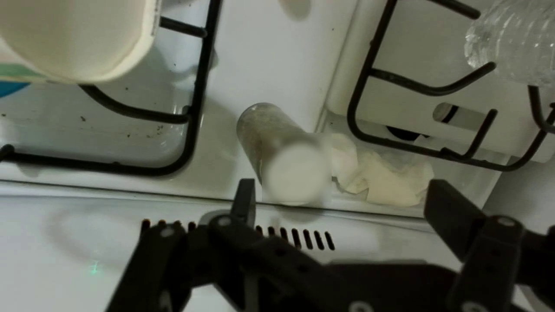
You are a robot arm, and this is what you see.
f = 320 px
Input: Is the distance from the camera to pixel (221, 124) greater than the distance to the jar located at (271, 130)?
Output: Yep.
Input: In terms of distance to the camera, which is greater: pixel (402, 60) or pixel (378, 156)?
Output: Pixel (378, 156).
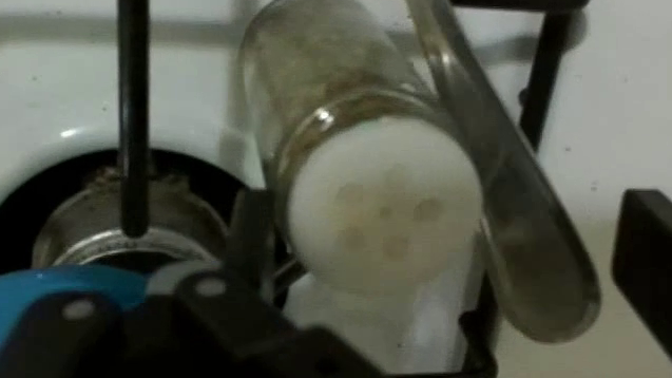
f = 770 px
Input: Is the distance from the camera to the green jar located at (348, 132) greater than the distance to the grate located at (132, 57)?
Output: Nope.
Input: In terms of distance to the camera, which is greater: pixel (323, 86) or pixel (668, 100)?
Output: Pixel (668, 100).
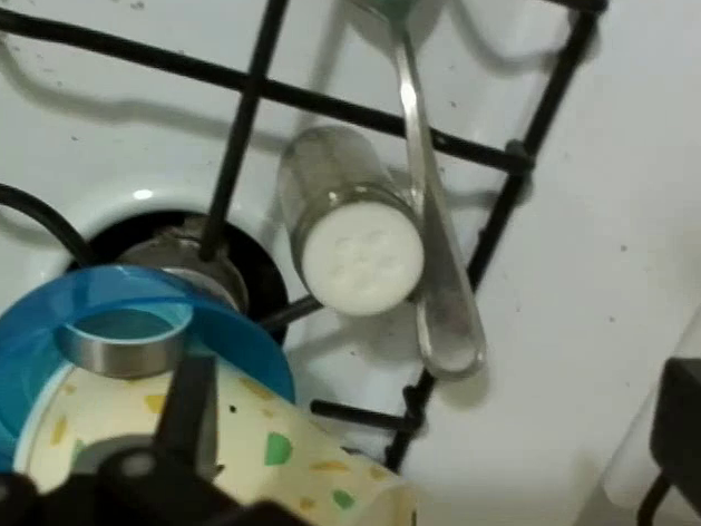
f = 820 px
Input: Is the distance from the camera to pixel (135, 455) greater than the distance to the metal spoon located at (440, 264)?
Output: Nope.
Input: In terms of distance to the camera, which is greater: pixel (49, 405) or pixel (610, 381)?
Output: Pixel (610, 381).
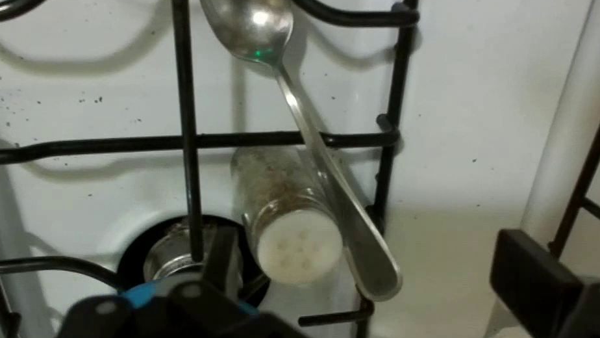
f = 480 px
Input: Is the distance from the camera to the spoon located at (334, 179) greater than the distance to the burner located at (173, 253)?
Output: Nope.
Input: In terms of distance to the camera, which is greater: pixel (249, 103) or the black grate located at (114, 146)?
Output: Pixel (249, 103).
